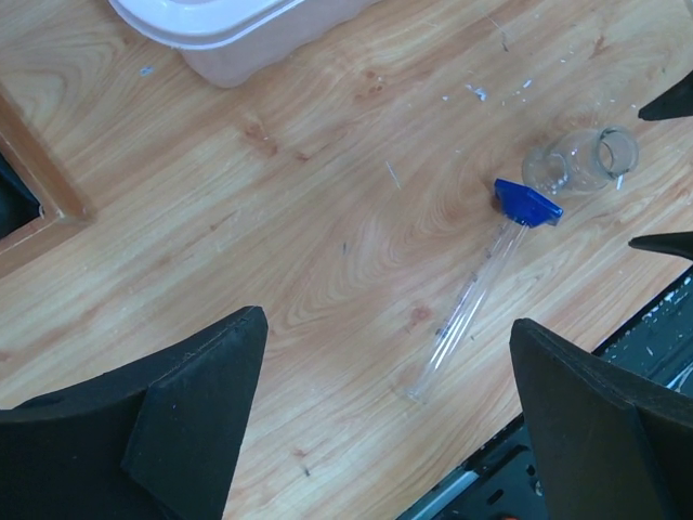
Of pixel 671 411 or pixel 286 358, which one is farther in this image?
pixel 286 358

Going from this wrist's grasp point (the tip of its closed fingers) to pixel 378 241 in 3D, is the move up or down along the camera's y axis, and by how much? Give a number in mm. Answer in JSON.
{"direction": "up", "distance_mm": 34}

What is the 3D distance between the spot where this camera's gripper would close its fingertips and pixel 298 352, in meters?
0.194

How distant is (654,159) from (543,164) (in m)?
0.118

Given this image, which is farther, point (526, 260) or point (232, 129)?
point (526, 260)

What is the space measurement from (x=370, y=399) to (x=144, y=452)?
27.3cm

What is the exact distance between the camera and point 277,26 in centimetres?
23.8

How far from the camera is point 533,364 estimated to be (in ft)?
0.392

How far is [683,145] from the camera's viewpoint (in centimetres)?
37.9

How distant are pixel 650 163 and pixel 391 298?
0.252 metres

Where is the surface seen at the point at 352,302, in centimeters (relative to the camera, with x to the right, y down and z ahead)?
(0.5, 3.1, 33.7)

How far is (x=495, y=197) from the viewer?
13.86 inches

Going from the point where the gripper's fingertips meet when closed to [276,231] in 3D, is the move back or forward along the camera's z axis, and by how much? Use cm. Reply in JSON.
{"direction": "forward", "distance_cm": 17.9}

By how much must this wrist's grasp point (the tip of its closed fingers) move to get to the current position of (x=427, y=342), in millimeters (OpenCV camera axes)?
(48, 42, 198)

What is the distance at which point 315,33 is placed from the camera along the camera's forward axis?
308mm

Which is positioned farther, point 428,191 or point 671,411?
point 428,191

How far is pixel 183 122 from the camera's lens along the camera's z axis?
31.7 centimetres

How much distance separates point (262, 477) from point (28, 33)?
32.1 centimetres

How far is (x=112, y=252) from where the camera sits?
12.28 inches

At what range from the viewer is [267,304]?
1.076 feet

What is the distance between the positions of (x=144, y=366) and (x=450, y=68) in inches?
12.54

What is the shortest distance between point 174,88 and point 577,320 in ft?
1.131

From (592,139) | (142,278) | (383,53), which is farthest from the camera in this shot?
(383,53)

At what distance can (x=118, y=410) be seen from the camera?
7.5cm

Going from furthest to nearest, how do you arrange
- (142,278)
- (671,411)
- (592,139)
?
(142,278), (592,139), (671,411)

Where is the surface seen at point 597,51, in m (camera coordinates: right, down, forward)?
(0.205, -0.170, 0.363)

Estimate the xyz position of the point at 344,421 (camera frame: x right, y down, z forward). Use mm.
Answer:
(-1, 117, 338)
